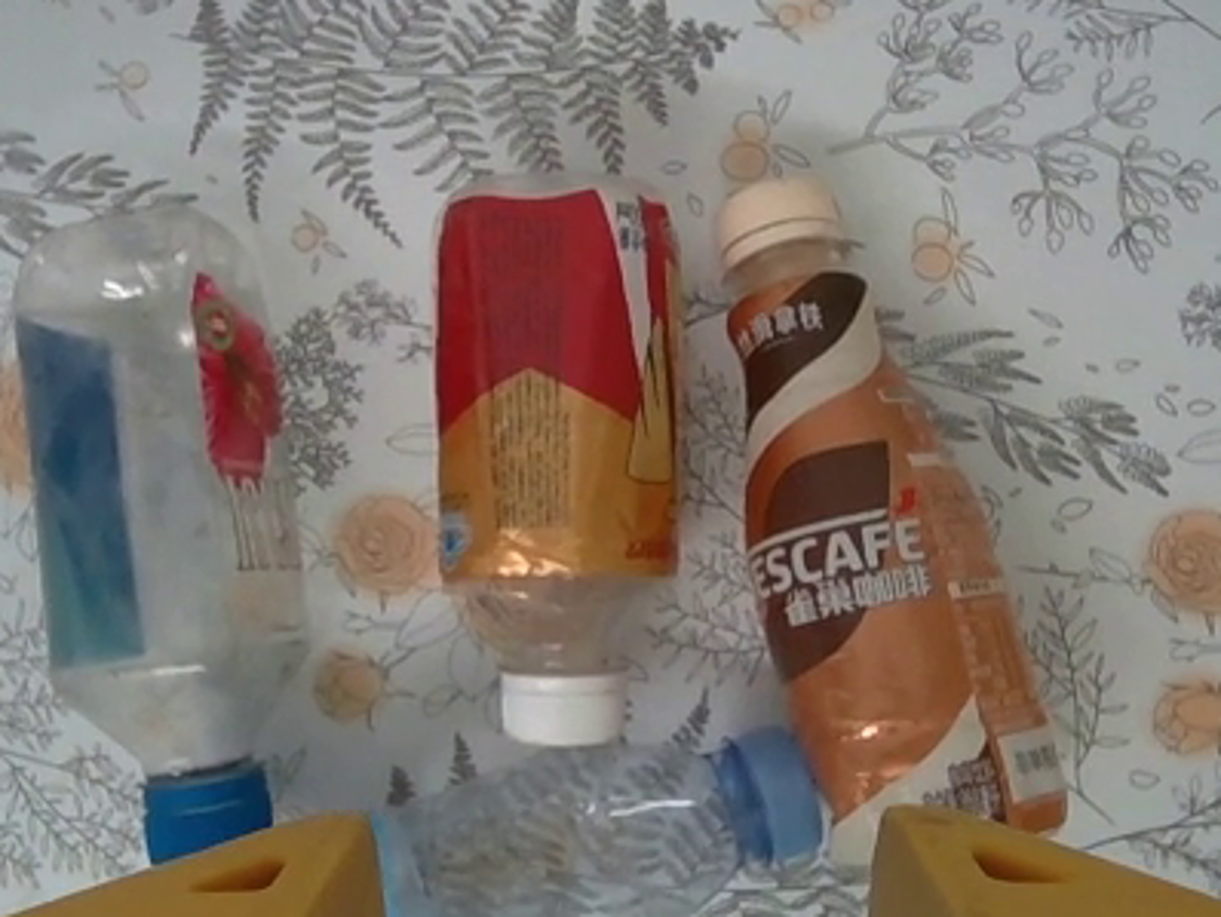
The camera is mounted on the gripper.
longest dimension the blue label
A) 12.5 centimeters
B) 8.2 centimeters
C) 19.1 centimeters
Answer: B) 8.2 centimeters
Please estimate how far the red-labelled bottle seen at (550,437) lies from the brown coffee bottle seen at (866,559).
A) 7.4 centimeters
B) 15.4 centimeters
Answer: A) 7.4 centimeters
